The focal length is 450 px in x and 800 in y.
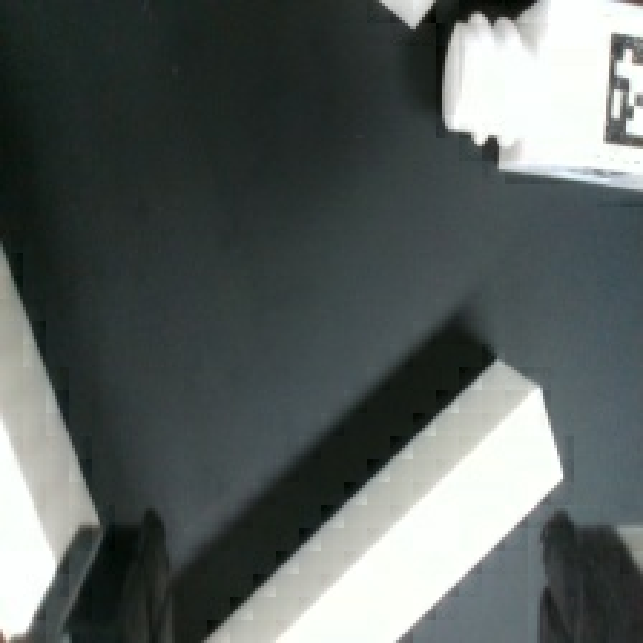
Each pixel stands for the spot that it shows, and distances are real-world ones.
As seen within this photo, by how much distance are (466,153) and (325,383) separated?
0.072 metres

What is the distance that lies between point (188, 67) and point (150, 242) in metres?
0.037

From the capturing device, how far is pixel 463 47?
0.485 ft

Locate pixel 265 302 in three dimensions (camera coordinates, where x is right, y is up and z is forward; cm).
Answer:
(-2.2, 0.3, 16.8)

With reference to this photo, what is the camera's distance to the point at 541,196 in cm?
17.6

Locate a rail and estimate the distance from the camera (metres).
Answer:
(388, 518), 0.153 metres

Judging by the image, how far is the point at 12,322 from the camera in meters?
0.149

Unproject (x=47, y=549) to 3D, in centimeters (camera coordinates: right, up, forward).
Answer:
(-8.5, -4.0, 13.9)

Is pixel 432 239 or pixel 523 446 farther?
pixel 432 239

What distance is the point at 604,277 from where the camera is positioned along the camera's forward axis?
18.2 centimetres

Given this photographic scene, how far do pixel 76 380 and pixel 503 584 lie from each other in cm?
17.0

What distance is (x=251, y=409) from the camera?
0.170m

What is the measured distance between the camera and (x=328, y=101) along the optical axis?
0.542ft

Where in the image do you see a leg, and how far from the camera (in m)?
(546, 87), 0.147 m

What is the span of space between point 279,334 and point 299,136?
0.137 ft

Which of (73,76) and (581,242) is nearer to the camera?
(73,76)

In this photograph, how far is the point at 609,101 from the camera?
147 millimetres

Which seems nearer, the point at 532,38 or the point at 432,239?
the point at 532,38

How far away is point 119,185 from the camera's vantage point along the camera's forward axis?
0.160m
